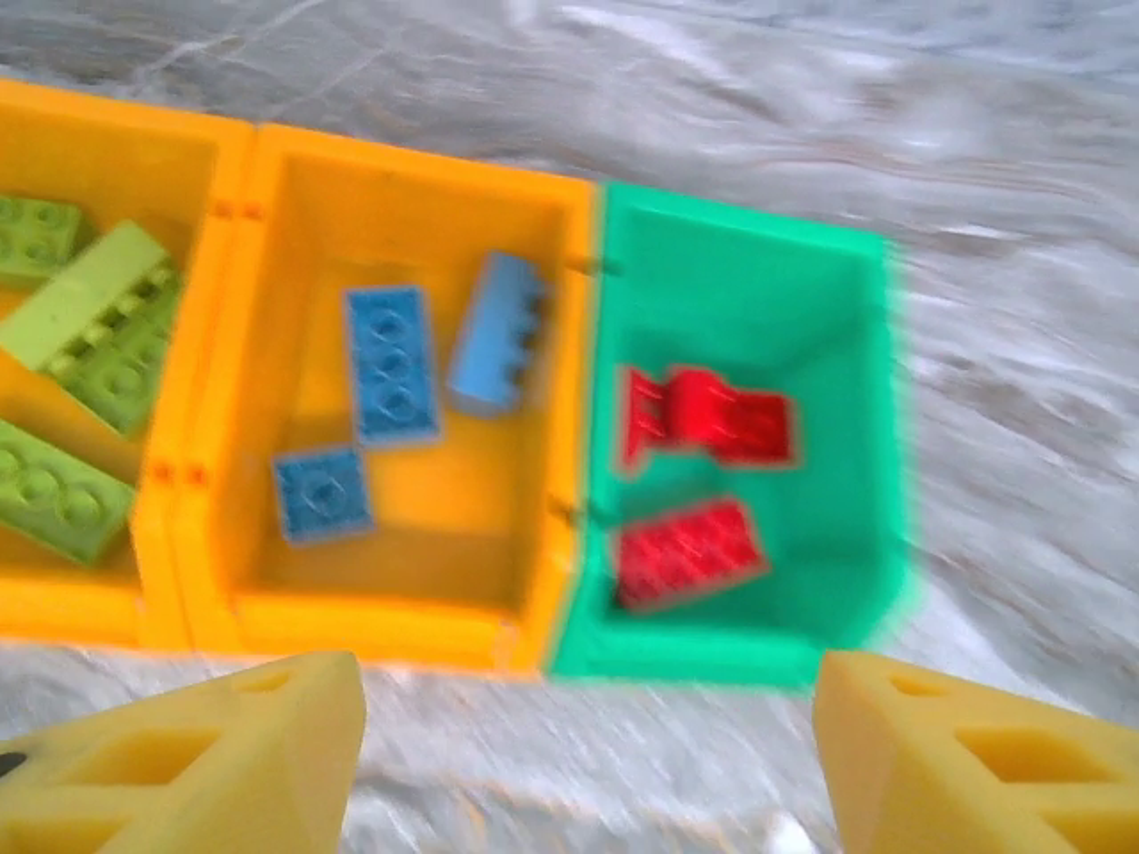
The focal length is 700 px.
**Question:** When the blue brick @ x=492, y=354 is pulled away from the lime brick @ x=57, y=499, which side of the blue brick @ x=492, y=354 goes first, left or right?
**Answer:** right

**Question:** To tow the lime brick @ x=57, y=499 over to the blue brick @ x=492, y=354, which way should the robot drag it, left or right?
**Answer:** right

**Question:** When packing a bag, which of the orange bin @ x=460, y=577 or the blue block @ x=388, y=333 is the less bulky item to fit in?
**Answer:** the blue block

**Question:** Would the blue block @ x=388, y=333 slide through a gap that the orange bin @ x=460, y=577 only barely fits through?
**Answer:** yes

